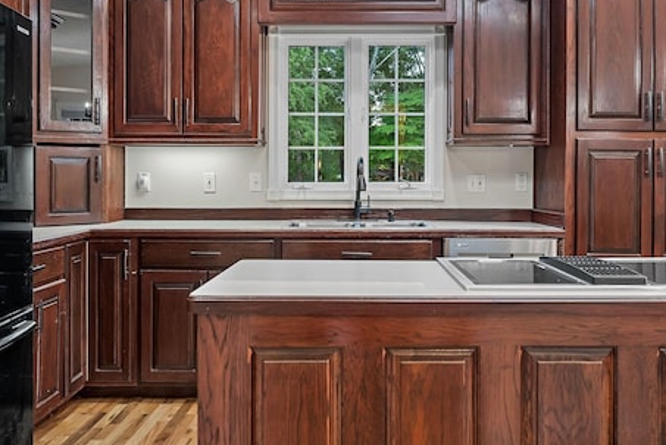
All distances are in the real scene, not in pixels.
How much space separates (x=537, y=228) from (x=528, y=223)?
32cm

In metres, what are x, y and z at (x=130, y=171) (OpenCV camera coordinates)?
(-1.20, -0.31, 4.03)

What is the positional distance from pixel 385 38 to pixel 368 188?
35.1 inches

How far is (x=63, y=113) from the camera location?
3480 mm

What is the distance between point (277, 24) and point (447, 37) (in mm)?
970

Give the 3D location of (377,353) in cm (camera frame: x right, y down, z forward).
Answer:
(11, 32, 168)

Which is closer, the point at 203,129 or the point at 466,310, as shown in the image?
the point at 466,310

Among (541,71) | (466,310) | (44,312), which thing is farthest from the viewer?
(541,71)

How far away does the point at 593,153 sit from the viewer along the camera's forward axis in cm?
332

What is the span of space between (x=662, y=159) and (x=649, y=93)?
334 millimetres

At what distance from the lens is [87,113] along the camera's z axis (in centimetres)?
356

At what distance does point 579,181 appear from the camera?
332cm

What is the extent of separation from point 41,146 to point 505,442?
8.99ft

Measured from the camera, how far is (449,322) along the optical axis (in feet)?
5.48

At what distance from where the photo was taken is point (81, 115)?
11.6ft

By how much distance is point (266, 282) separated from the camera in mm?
1800

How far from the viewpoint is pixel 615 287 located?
5.50 feet

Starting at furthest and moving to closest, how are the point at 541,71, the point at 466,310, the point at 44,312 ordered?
the point at 541,71
the point at 44,312
the point at 466,310

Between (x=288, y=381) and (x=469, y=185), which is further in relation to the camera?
(x=469, y=185)

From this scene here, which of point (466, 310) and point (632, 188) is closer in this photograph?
point (466, 310)

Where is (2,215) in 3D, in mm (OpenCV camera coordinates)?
(-1035, -24, 2151)

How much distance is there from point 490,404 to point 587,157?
6.60 ft

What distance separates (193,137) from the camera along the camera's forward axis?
3687 mm
